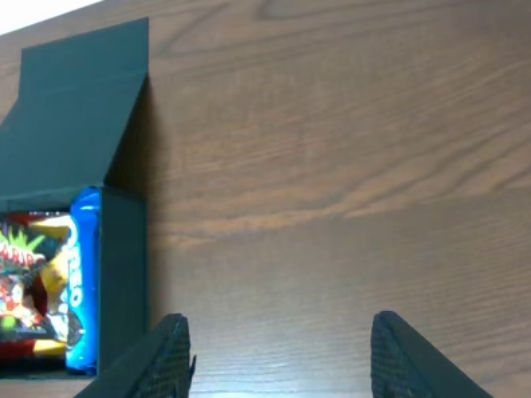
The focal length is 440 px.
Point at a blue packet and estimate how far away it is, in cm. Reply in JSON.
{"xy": [83, 341], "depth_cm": 40.7}
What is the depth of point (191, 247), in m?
0.48
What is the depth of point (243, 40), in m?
0.52
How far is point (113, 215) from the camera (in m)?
0.44
